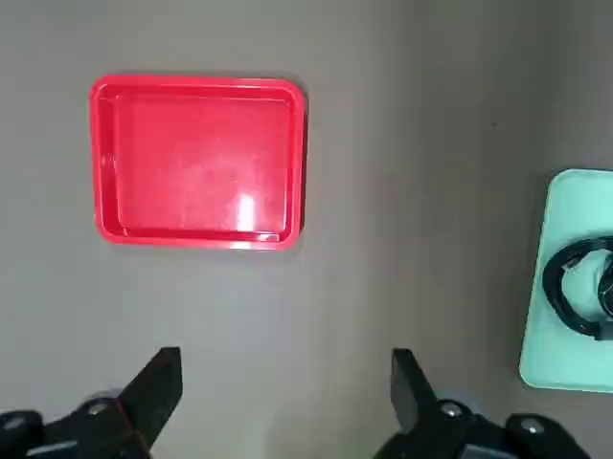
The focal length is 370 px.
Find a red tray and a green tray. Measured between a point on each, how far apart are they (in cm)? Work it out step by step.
Red tray: at (196, 155), depth: about 60.6 cm
Green tray: at (560, 359), depth: about 64.4 cm
Gap in the image plane: about 71.4 cm
Depth gap = 64.4 - 60.6 = 3.8 cm
Straight-line distance = sqrt(gap in the image plane^2 + depth gap^2) = sqrt(71.4^2 + 3.8^2) = 71.5 cm
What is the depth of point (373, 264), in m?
0.629
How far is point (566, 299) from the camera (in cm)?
61.9
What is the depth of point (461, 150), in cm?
59.8
